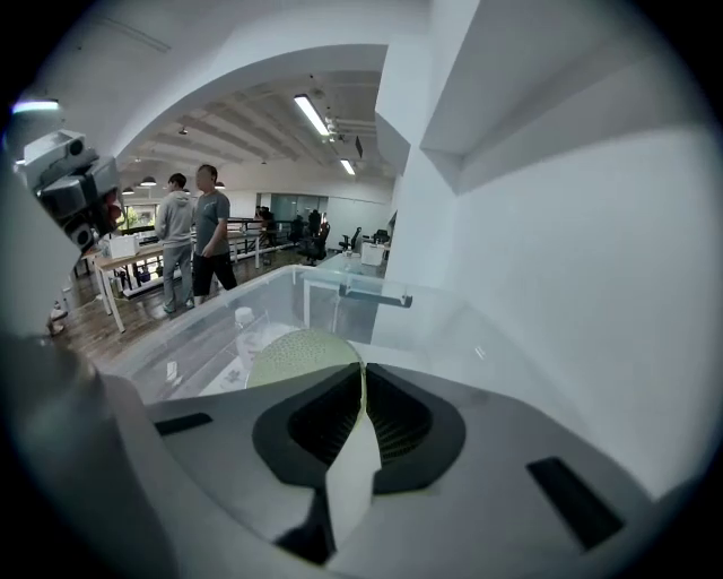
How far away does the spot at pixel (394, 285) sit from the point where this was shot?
Somewhere near 37.1 cm.

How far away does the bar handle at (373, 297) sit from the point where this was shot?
Somewhere near 38.8 cm.

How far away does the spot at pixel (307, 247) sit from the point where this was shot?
Somewhere near 343.1 cm.

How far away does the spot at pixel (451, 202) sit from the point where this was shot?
Somewhere near 51.4 cm.

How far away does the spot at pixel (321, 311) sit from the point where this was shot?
Somewhere near 41.0 cm.

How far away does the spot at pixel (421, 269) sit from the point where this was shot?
Somewhere near 61.8 cm.

